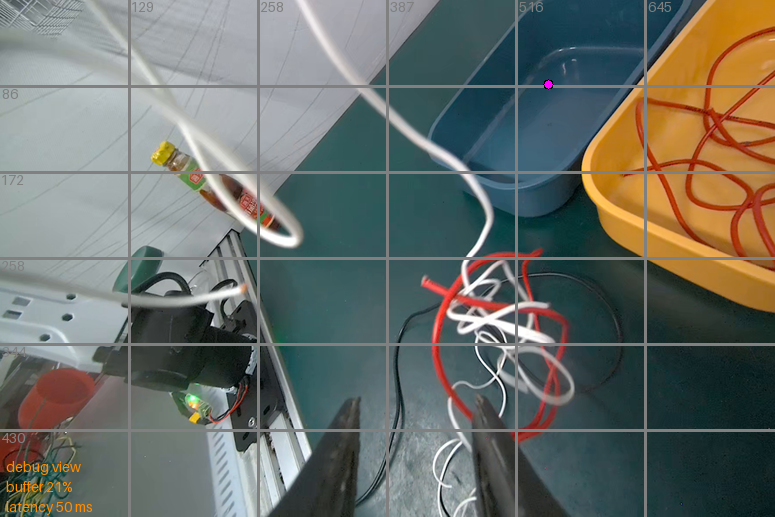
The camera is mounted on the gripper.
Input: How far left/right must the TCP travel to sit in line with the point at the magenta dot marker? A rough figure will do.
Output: It comes to 168 millimeters right.
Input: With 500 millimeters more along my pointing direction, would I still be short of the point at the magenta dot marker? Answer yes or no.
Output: No.
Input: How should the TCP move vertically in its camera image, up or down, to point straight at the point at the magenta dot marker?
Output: Direction: up.
